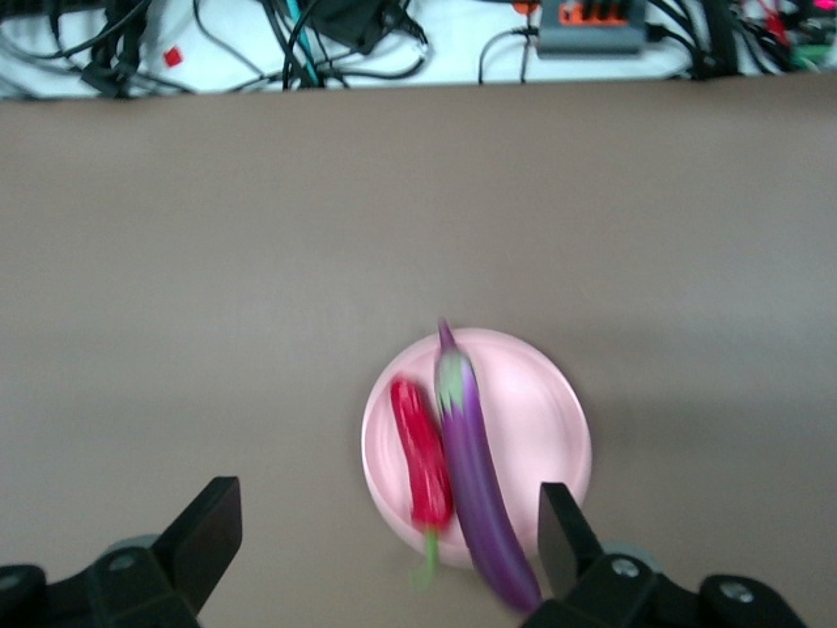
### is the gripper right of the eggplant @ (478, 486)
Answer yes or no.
no

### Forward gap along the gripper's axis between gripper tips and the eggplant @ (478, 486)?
Approximately 23.8 cm.

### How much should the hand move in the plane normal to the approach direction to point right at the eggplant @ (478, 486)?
Right by 5.5 cm, down by 9.4 cm.

